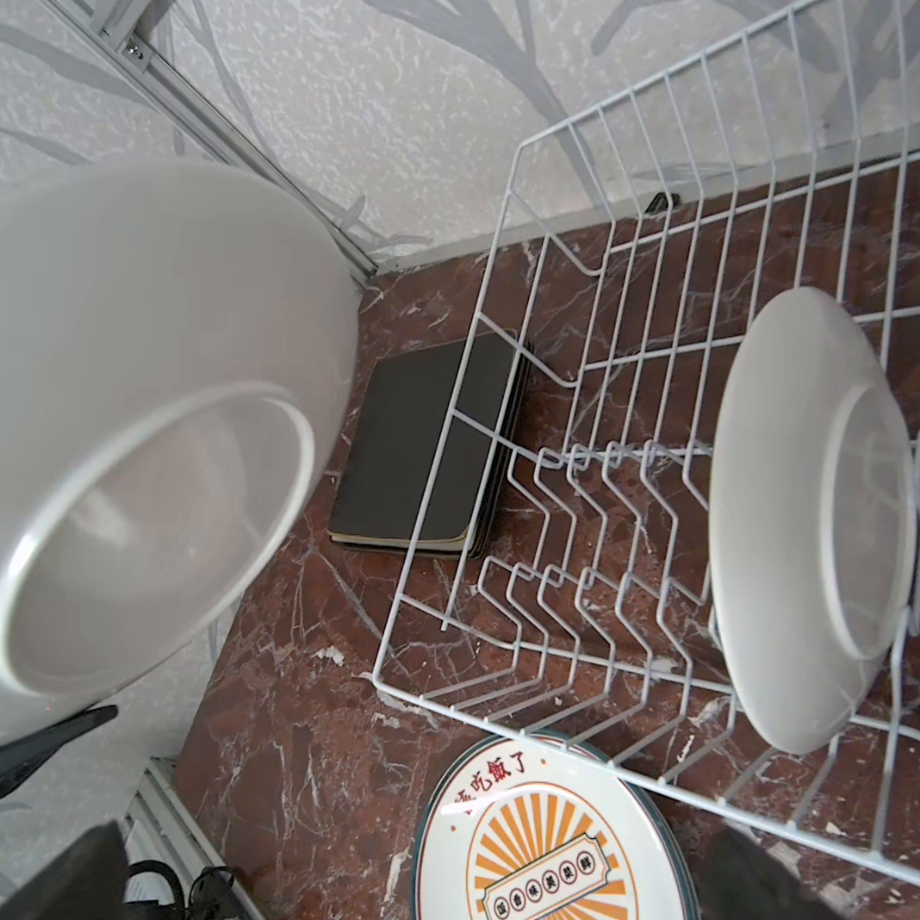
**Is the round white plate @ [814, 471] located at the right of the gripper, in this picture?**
Yes.

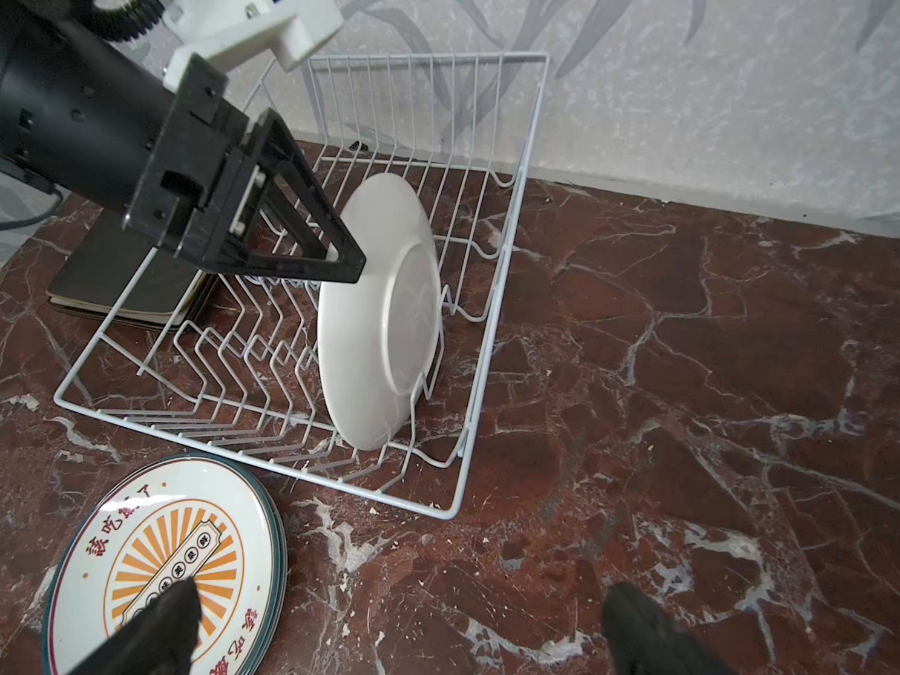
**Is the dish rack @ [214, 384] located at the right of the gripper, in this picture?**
No.

